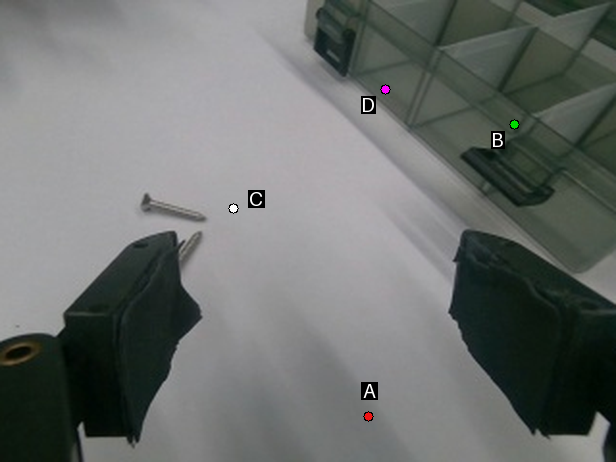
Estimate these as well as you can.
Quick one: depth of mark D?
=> 8.1 inches
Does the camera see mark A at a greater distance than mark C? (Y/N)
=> N
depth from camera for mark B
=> 6.1 inches
